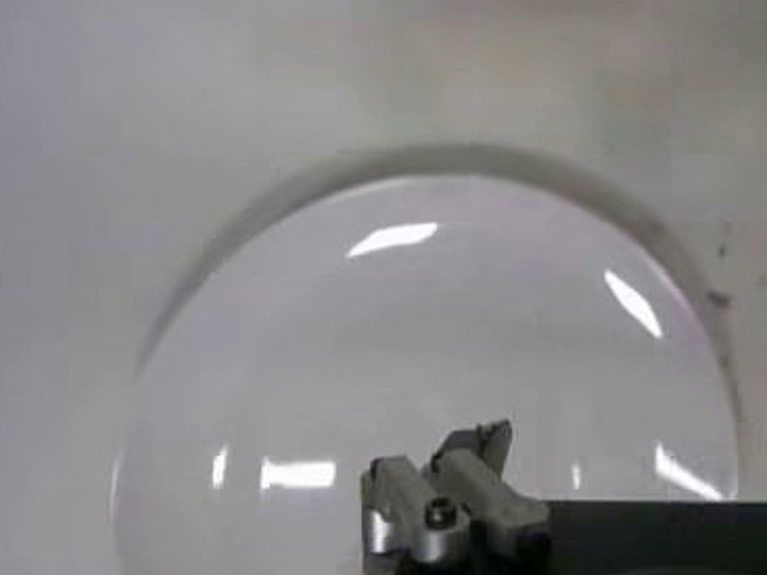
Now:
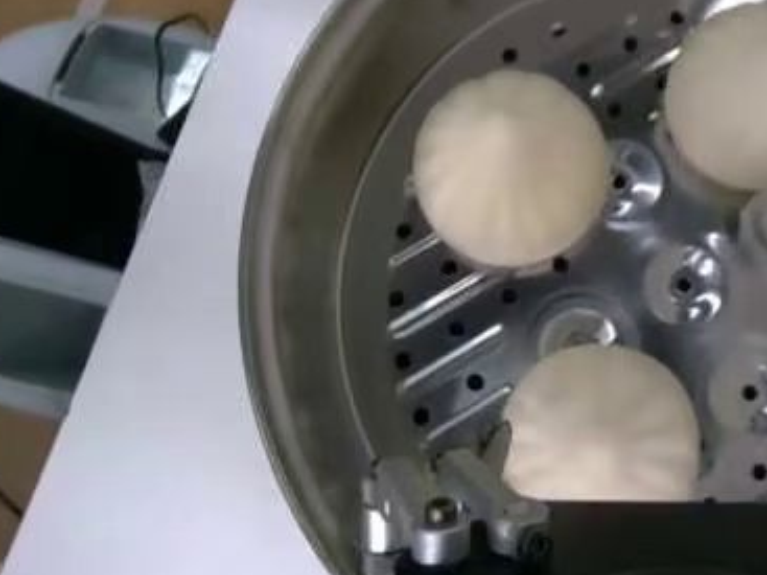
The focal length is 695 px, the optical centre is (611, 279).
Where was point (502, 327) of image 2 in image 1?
out of view
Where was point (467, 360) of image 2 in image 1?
out of view
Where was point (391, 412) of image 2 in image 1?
out of view
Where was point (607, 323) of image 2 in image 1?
out of view
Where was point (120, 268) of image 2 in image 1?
out of view
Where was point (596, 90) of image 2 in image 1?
out of view
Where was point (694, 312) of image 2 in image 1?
out of view
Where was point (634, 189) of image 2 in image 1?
out of view
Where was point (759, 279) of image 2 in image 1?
out of view
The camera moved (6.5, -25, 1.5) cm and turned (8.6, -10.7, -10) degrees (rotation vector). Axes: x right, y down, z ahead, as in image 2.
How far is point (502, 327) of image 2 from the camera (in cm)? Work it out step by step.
Same point in image 1: out of view, so can't triangulate
Depth ~ 28.0 cm
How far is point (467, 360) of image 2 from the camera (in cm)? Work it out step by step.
Same point in image 1: out of view, so can't triangulate
Depth ~ 27.6 cm
